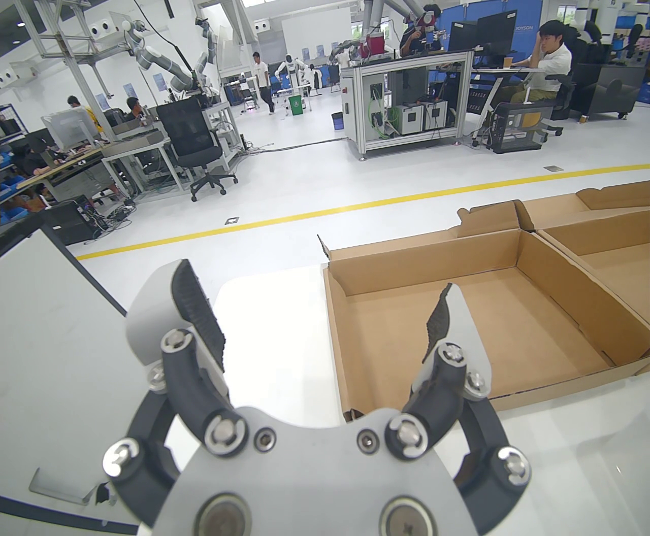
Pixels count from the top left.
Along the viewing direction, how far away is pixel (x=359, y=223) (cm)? I'd estimate 192 centimetres.
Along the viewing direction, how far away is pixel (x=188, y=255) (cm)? I'd estimate 200 centimetres.
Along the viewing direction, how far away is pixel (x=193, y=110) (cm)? I'd estimate 276 centimetres.
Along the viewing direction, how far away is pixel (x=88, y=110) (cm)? I'd estimate 362 centimetres.
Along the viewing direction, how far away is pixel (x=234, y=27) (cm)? I'd estimate 486 centimetres.
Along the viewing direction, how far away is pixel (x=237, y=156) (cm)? I'd estimate 400 centimetres.
